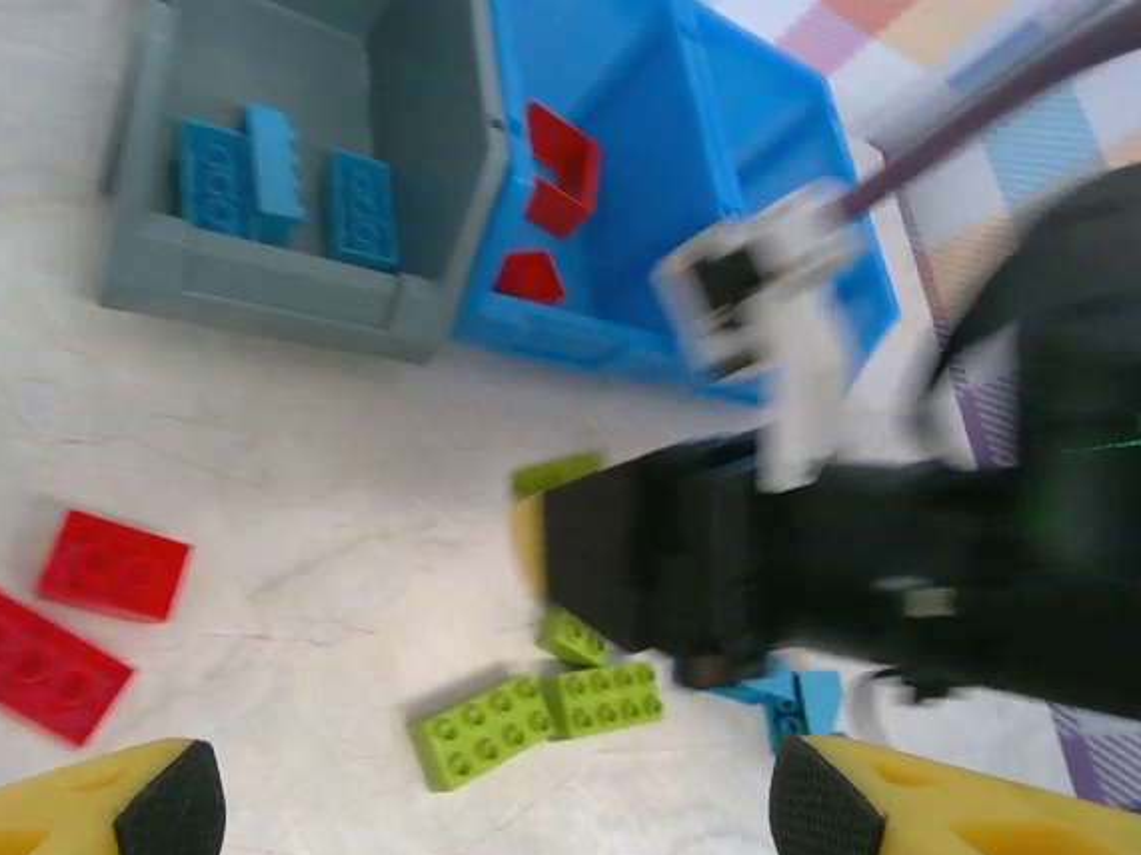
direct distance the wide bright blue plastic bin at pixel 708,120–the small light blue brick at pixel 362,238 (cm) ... 22.1
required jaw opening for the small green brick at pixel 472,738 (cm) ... 3.2
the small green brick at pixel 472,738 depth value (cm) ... 35.1
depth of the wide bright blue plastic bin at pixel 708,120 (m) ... 0.459
